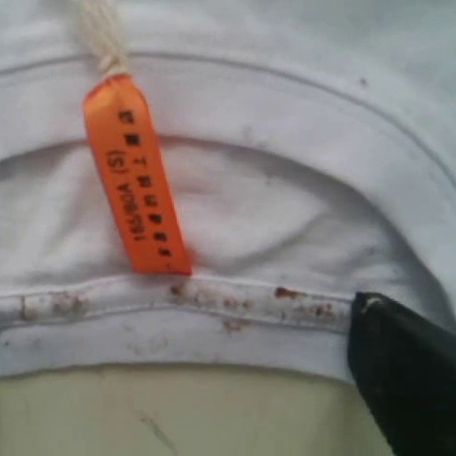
How far left or right, up or down, and forward or back must the fingertips move to reach the orange neck tag (inches)? Relative to the jaws and in their own frame, the orange neck tag is 0.3 in to the left, 1.8 in up and 0.4 in back.
how far is the hand from the ribbed collar at the finger tips
(in inches) Distance from the fingertips to the ribbed collar: 0.1 in.
